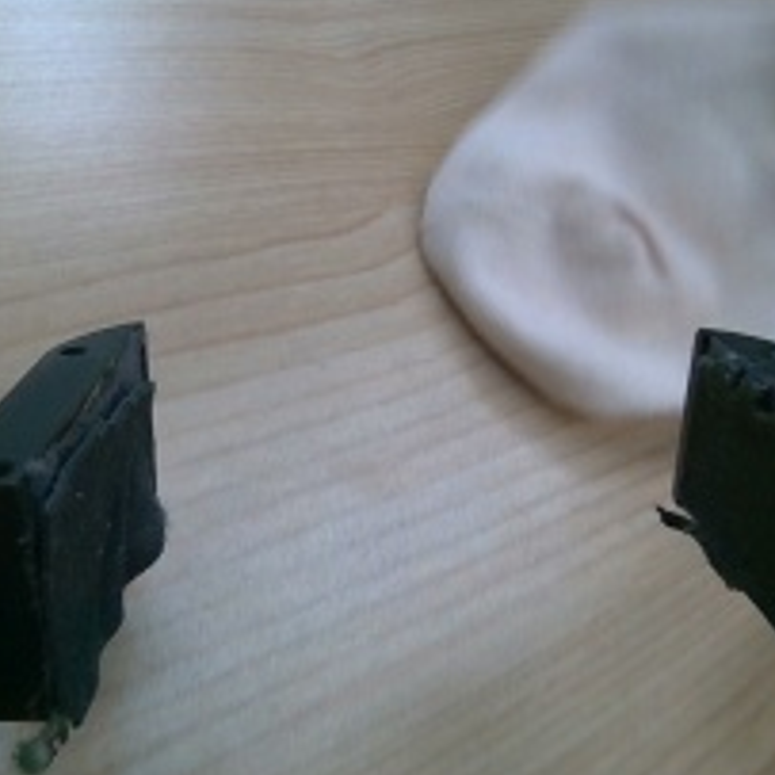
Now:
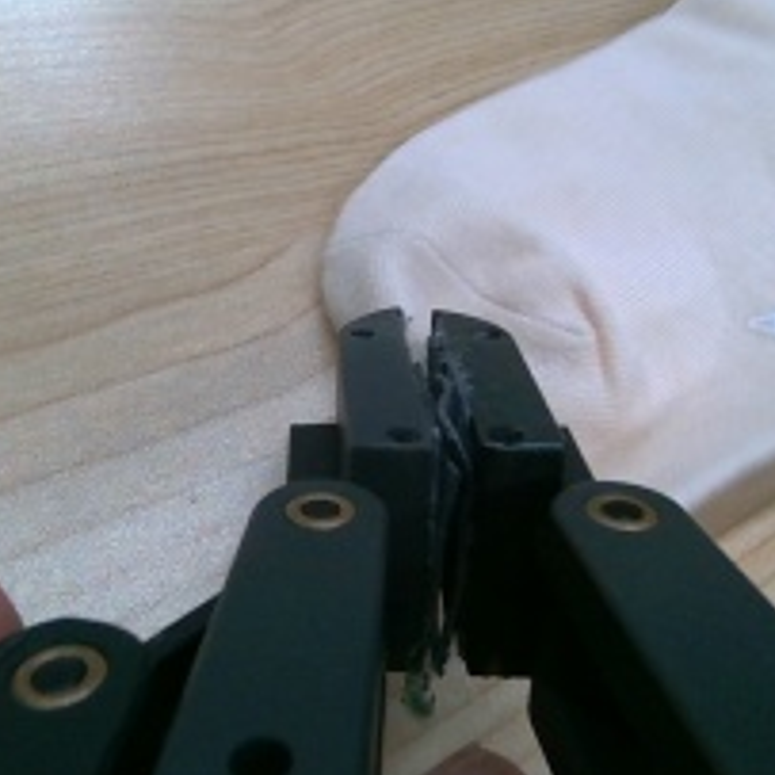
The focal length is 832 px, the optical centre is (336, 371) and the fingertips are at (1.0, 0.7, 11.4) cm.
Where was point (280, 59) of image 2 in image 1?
[372, 86]
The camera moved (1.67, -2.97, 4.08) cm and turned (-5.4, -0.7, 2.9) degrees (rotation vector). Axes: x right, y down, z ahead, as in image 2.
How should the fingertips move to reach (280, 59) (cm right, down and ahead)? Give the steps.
Match in image 1: (372, 86)
Lens distortion: small
Corrected for the turn = (372, 86) rotated by (5.4, 0.7, -2.9) degrees = (367, -7)
Parallax in x = 367 - 280 = 87 px
Pixels from centre = 367 - 336 = 31 px
Depth = (focal length * move right - pixels from centre * move ahead) / parallax = (832 * 1.67 - 31 * 4.08) / 87 = (1389.44 - 126.48) / 87 = 1262.96 / 87 = 14.5 cm
Right of the camera = (x - centre x) * depth / focal length = (280 - 336) * 14.5 / 832 = -1.0 cm
Down from the camera = (y - centre y) * depth / focal length = (59 - 371) * 14.5 / 832 = -5.4 cm
From the fingertips = (right, down, depth) - fingertips = (-1.0, -5.4, 14.5) - (1.0, 0.7, 11.4) = (-2.0, -6.1, 3.1) cm
Would closing now pinch that exact spot? no
